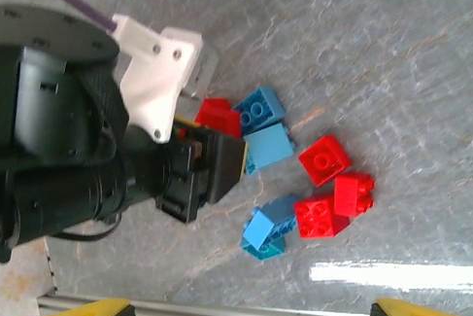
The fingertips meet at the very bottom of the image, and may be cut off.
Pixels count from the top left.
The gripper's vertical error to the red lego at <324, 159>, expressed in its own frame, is 0.061 meters down.
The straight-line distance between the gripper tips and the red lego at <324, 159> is 0.245 meters.
